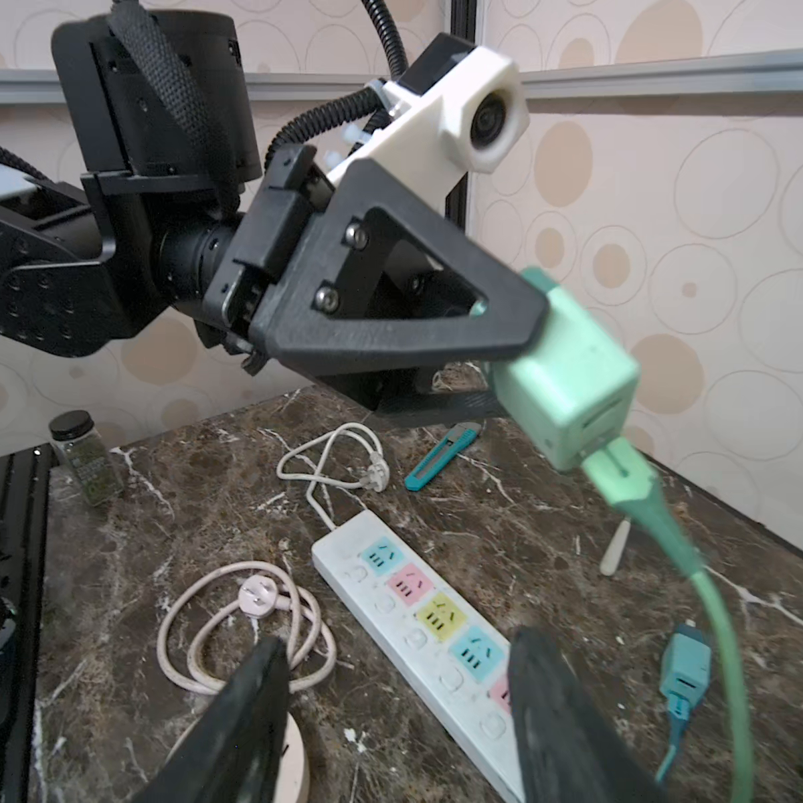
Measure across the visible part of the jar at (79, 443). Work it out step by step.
Physical size ≈ 11.4 cm
Edges: (64, 413), (108, 501)
Size in the image = √((108 − 64)² + (501 − 413)²) = 98 px
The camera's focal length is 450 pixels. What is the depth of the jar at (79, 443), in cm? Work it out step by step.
Distance = focal length × physical size ÷ size in the image = 450 × 11.4 ÷ 98 = 52.3 cm
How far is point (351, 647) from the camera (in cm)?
41.3
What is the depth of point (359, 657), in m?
0.406
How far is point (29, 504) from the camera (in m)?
0.562
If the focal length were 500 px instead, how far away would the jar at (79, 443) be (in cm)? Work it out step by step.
Distance = focal length × physical size ÷ size in the image = 500 × 11.4 ÷ 98 = 58.2 cm
